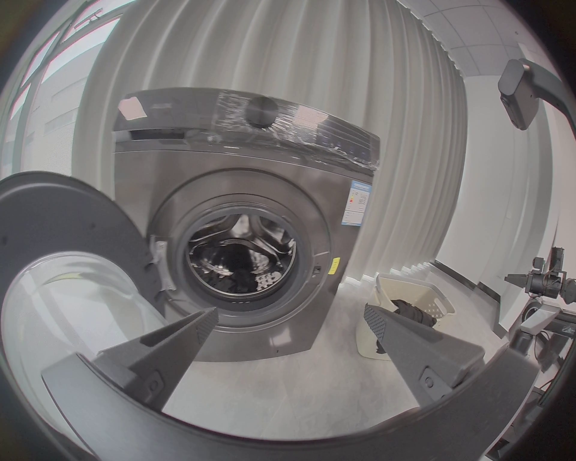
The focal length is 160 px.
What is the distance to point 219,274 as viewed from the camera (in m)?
0.553

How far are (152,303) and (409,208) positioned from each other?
5.136 ft

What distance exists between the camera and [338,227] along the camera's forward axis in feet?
1.207

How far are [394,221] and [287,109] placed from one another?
1.158m

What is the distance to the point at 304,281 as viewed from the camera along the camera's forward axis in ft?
1.357

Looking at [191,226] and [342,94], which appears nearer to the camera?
[191,226]

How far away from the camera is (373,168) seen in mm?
325

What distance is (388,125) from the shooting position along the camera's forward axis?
715mm

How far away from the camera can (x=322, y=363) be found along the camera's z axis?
0.531m

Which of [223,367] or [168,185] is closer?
[168,185]

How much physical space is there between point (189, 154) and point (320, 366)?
82.5 centimetres

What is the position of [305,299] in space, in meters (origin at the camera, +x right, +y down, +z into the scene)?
(0.055, 0.206, 0.439)

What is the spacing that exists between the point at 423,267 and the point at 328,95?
7.136 feet

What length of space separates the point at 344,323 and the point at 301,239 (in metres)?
0.704

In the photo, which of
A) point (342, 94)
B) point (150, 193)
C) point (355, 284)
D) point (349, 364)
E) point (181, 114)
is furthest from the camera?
point (355, 284)

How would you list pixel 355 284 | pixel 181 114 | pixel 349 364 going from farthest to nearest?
1. pixel 355 284
2. pixel 349 364
3. pixel 181 114

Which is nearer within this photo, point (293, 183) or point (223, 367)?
point (293, 183)

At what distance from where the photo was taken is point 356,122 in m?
0.675

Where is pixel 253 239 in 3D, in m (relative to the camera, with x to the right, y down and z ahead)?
(-0.142, 0.040, 0.648)

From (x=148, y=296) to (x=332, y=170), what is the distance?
0.452 m

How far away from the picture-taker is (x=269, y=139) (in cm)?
24.8

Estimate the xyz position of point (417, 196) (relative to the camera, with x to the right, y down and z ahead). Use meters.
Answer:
(1.063, -0.276, 1.027)

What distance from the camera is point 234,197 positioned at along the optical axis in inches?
11.30
